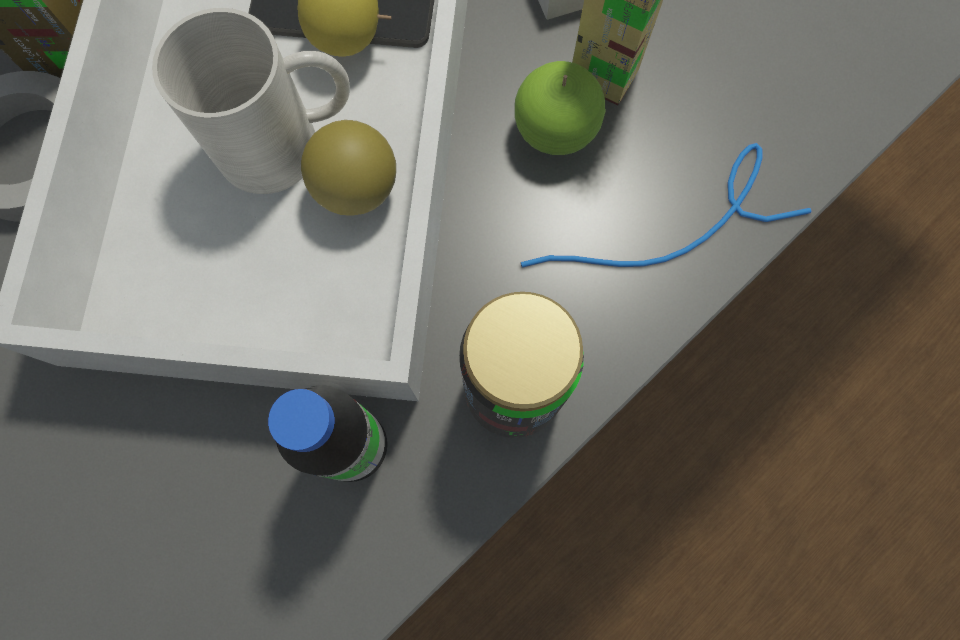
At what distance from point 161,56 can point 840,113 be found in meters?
0.494

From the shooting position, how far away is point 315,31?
51.7 centimetres

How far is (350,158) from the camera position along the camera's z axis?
0.477 metres

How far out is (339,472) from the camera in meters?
0.405

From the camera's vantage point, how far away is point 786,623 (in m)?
1.303

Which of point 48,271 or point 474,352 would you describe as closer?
point 474,352

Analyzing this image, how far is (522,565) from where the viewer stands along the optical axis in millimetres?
1331

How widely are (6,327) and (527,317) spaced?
12.69 inches

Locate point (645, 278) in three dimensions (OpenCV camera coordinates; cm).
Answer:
(12.1, -3.0, 52.4)

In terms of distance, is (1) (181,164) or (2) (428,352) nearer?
(2) (428,352)

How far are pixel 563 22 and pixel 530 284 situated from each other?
0.740ft

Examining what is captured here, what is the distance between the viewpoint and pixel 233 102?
54.1 centimetres

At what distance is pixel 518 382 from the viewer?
371mm

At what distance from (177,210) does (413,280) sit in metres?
0.215

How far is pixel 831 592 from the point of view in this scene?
1316 millimetres

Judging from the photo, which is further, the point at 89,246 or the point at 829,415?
the point at 829,415

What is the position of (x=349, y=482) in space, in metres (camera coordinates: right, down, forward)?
(-0.089, 0.111, 0.488)
